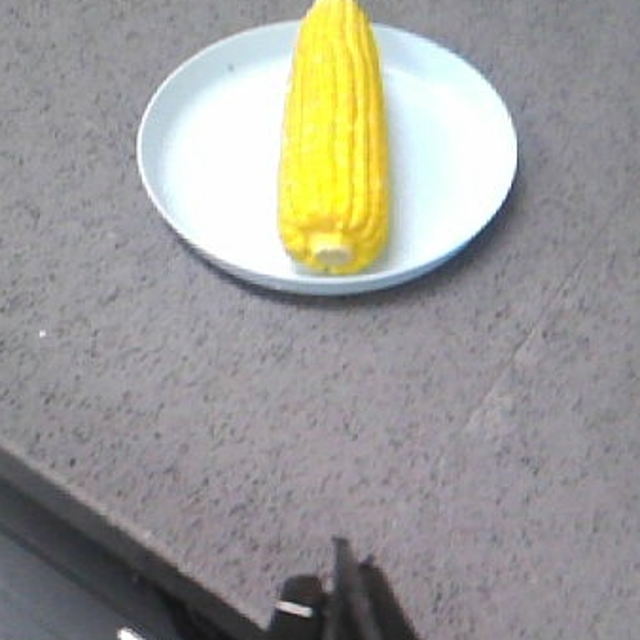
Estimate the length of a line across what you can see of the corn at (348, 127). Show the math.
Physical size: about 4.8 cm
Endpoints: (283, 127), (387, 127)
Apparent size = 387 - 283 = 104 px
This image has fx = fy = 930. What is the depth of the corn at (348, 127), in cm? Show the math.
Depth = focal length * physical size / apparent size = 930 * 4.8 / 104 = 42.9 cm
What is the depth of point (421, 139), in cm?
48.3
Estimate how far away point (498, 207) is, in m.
0.430
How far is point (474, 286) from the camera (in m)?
0.432
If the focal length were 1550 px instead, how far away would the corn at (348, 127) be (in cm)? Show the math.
Depth = focal length * physical size / apparent size = 1550 * 4.8 / 104 = 71.5 cm
